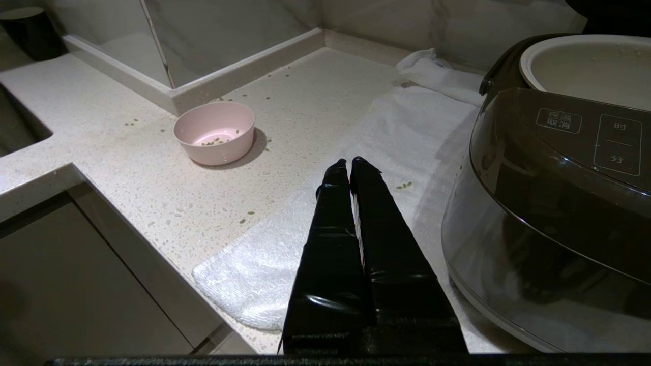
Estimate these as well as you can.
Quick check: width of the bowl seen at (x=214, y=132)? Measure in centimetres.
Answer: 12.0 cm
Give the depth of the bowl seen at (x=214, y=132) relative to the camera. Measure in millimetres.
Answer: 536 mm
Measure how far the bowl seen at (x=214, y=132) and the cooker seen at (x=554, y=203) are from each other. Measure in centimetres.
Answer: 48.5 cm
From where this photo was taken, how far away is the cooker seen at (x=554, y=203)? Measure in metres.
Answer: 0.174 m
